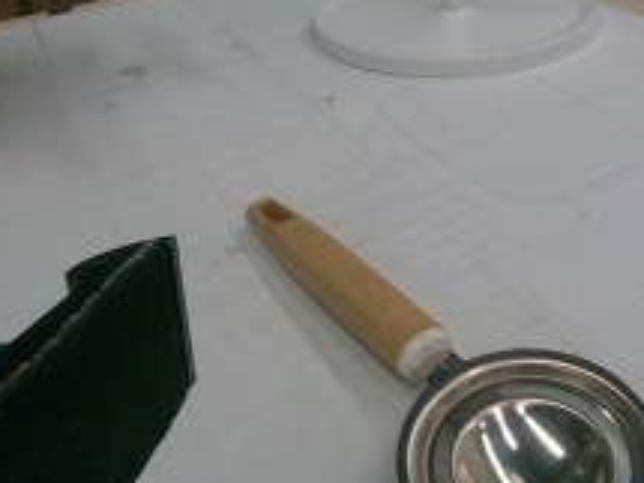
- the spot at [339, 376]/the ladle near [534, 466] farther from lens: The spot at [339, 376]
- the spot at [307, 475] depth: 7.5 inches
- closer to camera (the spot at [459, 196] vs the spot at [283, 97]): The spot at [459, 196]
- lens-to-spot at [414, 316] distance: 8.1 inches
